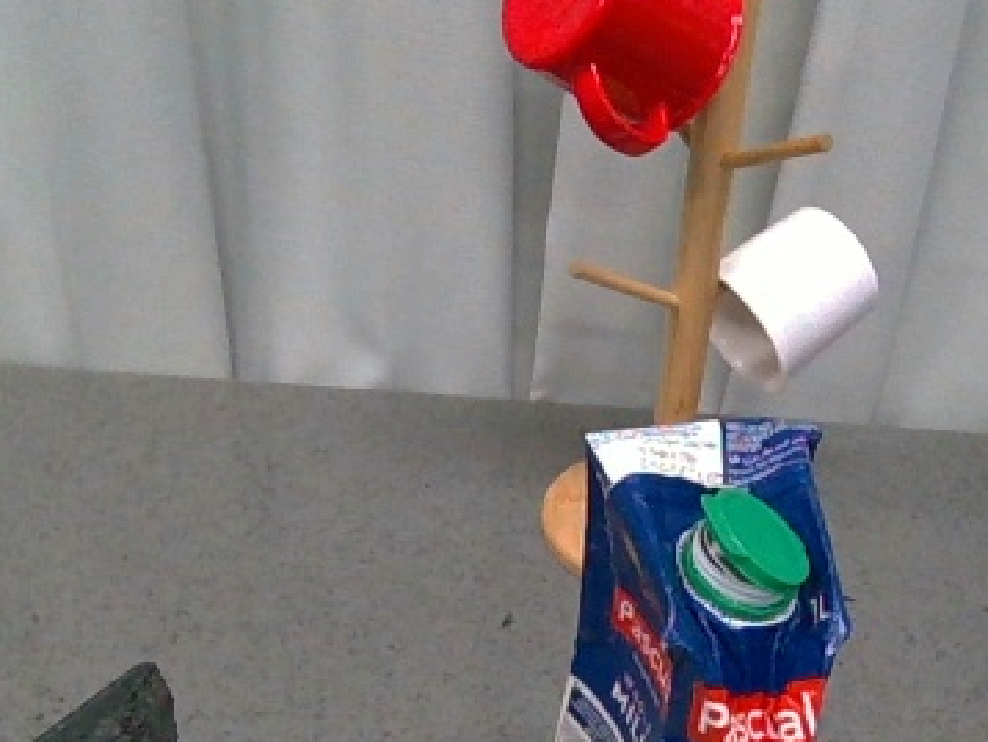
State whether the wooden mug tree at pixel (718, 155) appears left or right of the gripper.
Confirmed: right.
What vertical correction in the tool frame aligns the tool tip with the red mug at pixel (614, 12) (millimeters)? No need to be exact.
Move 23 millimeters up.
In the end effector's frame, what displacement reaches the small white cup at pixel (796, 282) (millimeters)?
The fingertips will meet the small white cup at pixel (796, 282) after a gripper-frame move of 119 millimeters right, 101 millimeters down and 421 millimeters forward.
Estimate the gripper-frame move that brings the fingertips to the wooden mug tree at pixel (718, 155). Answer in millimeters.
It's 75 millimeters right, 40 millimeters down and 410 millimeters forward in the gripper's frame.
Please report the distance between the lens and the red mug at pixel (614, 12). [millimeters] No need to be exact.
Roughly 397 millimeters from the viewpoint.
